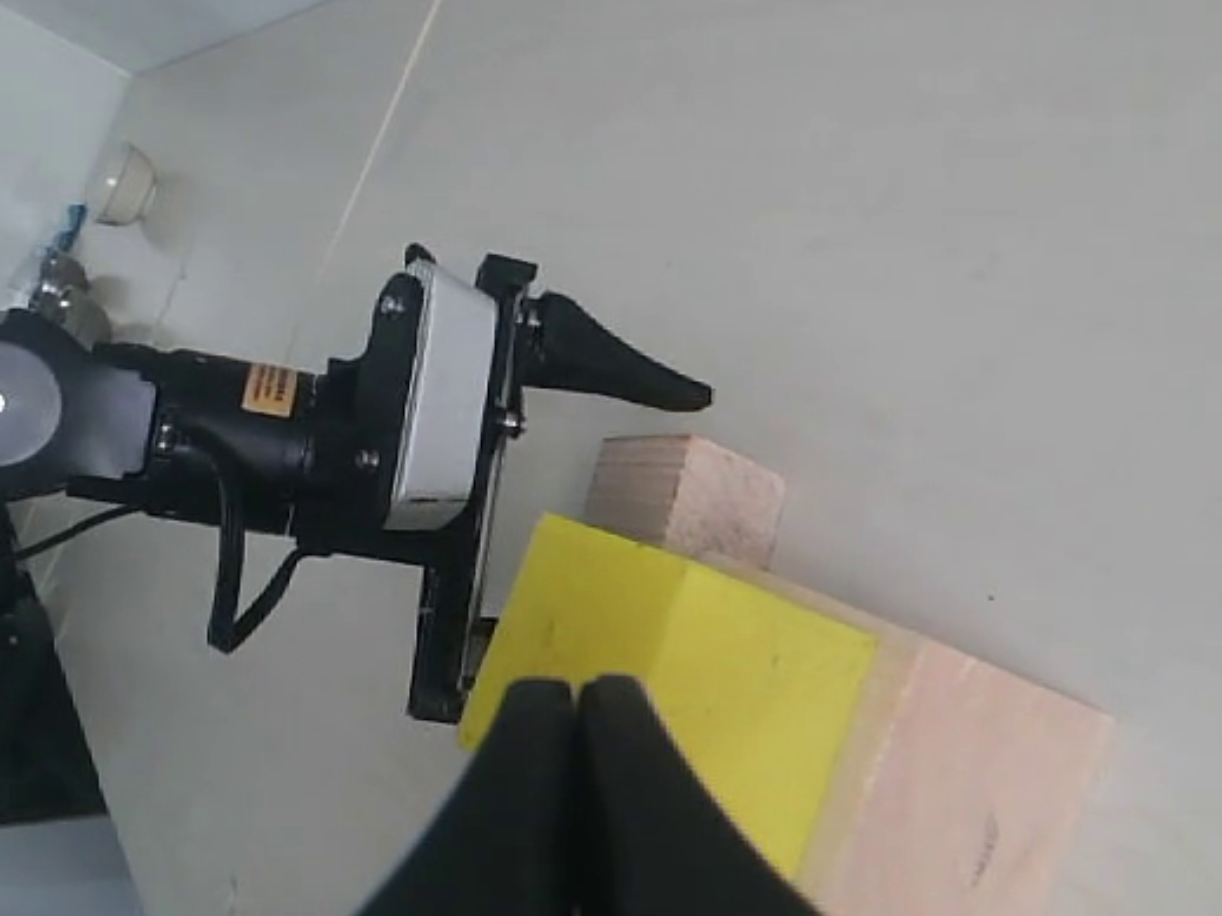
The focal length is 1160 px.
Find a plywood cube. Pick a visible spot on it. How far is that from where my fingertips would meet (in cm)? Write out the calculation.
Where the fingertips would meet: pixel (578, 770), depth ~ 12.0 cm
Plywood cube: pixel (676, 493), depth ~ 39.0 cm
Forward = object depth - fingertip depth = 39.0 - 12.0 = 27.0 cm
Right of the fingertips ~ 3.7 cm
Down from the fingertips ~ -1.7 cm
Total distance = sqrt(forward**2 + right**2 + down**2) = sqrt(27.0**2 + 3.7**2 + (-1.7)**2) = 27.3 cm
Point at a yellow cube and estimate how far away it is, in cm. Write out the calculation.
Position in the image: (749, 676)
Edges: (501, 623), (835, 757)
Apparent size = sqrt((835 - 501)**2 + (757 - 623)**2) = 360 px
Actual size ~ 8.2 cm
Distance = focal length * actual size / apparent size = 1160 * 8.2 / 360 = 26.4 cm
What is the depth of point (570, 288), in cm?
59.2
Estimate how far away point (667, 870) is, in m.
0.08
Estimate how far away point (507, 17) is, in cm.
78.1
